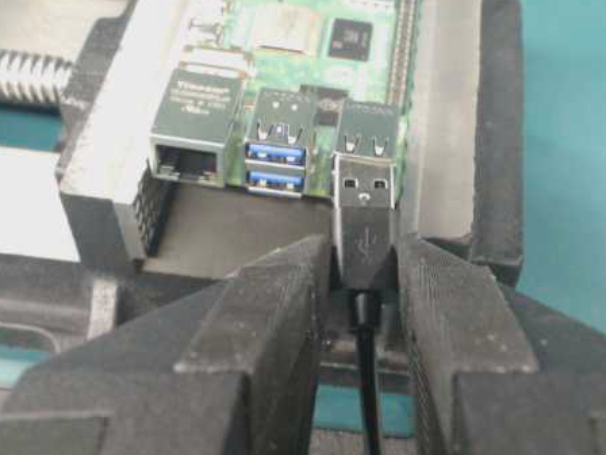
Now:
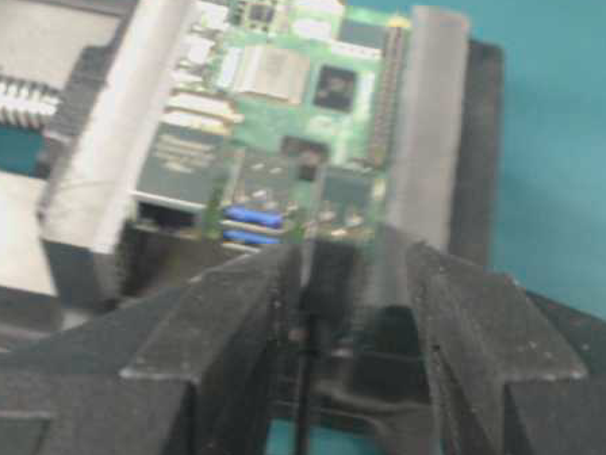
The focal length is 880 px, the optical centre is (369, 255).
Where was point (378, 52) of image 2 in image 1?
[391, 4]
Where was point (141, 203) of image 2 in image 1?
[160, 147]
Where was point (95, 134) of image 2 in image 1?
[111, 94]
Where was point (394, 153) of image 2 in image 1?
[414, 96]
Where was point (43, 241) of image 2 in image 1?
[63, 196]
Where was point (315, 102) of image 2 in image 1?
[331, 53]
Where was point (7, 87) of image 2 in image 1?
[22, 62]
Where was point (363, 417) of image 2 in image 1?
[401, 373]
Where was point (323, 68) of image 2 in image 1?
[337, 21]
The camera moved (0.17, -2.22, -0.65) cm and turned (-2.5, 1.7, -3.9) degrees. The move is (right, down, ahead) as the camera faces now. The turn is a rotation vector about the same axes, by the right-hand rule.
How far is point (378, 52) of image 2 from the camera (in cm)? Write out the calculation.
In image 1: (391, 4)
Lens distortion: small
Corrected for the turn = (391, 4) rotated by (2.5, -1.7, 3.9) degrees = (384, -37)
Shift in y = -37 - 52 = -89 px
Pixels from centre = -37 - 255 = -292 px
Depth = (focal length × move down - pixels from centre × move ahead) / shift = (880 × (-2.22) - (-292) × (-0.65)) / (-89) = (-1953.6 - 189.8) / (-89) = -2143.4 / (-89) = 24.1 cm
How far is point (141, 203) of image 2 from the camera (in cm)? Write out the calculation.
In image 1: (160, 147)
Lens distortion: small
Corrected for the turn = (160, 147) rotated by (2.5, -1.7, 3.9) degrees = (140, 92)
Shift in y = 92 - 203 = -111 px
Pixels from centre = 92 - 255 = -163 px
Depth = (focal length × move down - pixels from centre × move ahead) / shift = (880 × (-2.22) - (-163) × (-0.65)) / (-111) = (-1953.6 - 105.95) / (-111) = -2059.55 / (-111) = 18.6 cm
